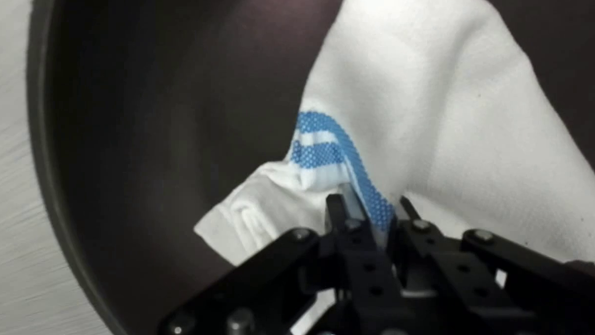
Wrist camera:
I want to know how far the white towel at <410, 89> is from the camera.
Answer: About 14.5 centimeters.
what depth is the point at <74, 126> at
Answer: About 15.7 centimeters.
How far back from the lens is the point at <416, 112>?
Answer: About 14.7 centimeters.
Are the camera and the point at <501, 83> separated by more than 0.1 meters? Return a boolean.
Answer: True
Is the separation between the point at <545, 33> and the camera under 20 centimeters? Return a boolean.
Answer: True
